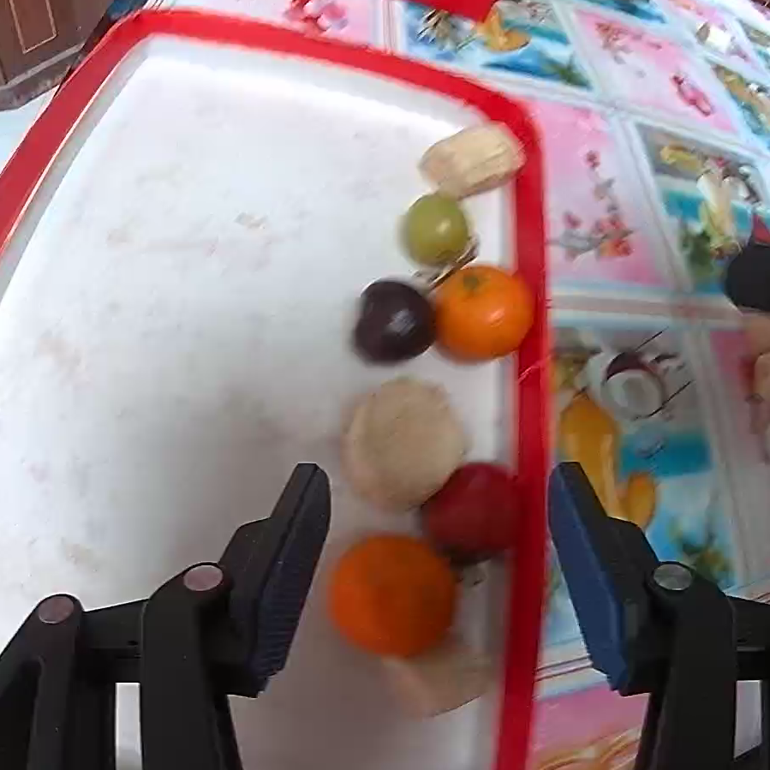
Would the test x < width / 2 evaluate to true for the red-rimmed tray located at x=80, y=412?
Yes
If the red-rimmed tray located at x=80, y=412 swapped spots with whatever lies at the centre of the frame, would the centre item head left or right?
Left
